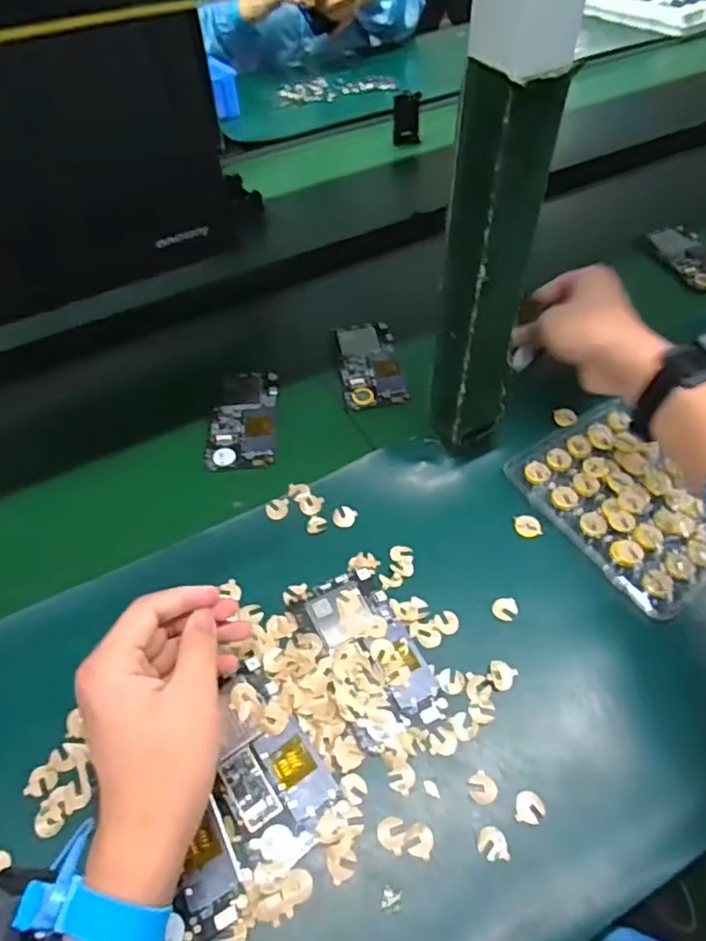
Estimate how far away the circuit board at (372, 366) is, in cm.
64.2
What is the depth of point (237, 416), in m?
0.598
